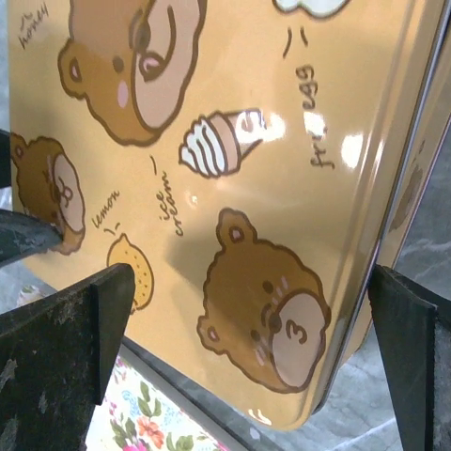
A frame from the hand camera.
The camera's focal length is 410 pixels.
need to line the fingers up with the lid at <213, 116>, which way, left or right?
left

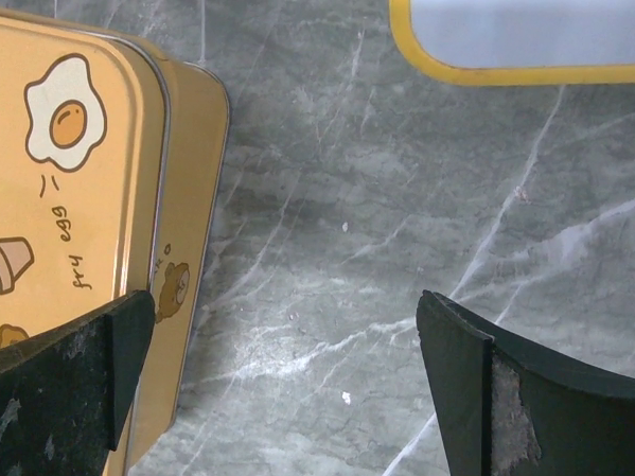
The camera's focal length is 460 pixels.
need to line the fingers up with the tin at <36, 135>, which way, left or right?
left

